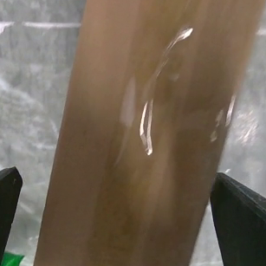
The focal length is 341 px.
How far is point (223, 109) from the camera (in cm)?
12.1
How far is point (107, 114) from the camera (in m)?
0.12
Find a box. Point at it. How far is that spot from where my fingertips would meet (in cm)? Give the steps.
Where the fingertips would meet: pixel (113, 180), depth ≈ 14.9 cm
Box: pixel (154, 129), depth ≈ 12.1 cm
Ahead = object depth - fingertip depth = 12.1 - 14.9 = -2.8 cm
Right of the fingertips ≈ 1.6 cm
Down from the fingertips ≈ -2.1 cm
Total distance = √(ahead² + right² + down²) = √((-2.8)² + 1.6² + (-2.1)²) = 3.8 cm
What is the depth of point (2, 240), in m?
0.13
